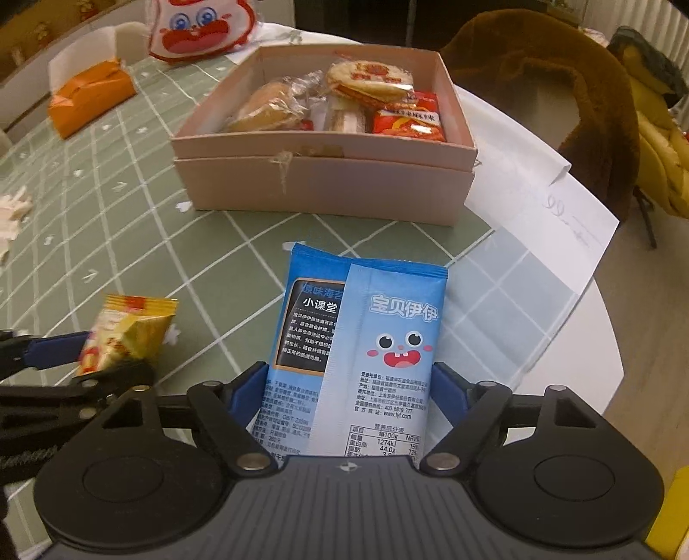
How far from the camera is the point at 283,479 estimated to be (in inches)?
2.04

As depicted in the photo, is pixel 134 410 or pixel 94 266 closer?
pixel 134 410

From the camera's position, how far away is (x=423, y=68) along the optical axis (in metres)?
0.274

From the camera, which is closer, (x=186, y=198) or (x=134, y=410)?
(x=134, y=410)

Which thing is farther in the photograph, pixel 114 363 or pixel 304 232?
pixel 304 232

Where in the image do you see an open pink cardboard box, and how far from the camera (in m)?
(318,189), 0.202 m

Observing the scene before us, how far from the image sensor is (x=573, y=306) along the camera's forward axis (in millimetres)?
191

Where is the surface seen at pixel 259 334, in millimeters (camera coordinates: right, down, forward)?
(-51, 25, 182)

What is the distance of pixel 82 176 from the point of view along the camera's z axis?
27.0 cm

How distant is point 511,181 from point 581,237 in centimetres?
8.1

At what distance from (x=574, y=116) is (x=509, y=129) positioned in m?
0.273

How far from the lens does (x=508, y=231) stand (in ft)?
0.728

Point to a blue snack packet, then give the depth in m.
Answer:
(366,327), 0.139 m

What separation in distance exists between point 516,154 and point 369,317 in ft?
0.830

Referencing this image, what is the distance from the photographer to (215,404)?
0.078 meters

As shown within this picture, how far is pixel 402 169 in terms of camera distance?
182 mm

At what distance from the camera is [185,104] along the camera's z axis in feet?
1.078

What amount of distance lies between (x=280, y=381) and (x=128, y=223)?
213 mm

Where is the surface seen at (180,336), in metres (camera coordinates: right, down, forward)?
(-0.104, 0.028, 0.180)
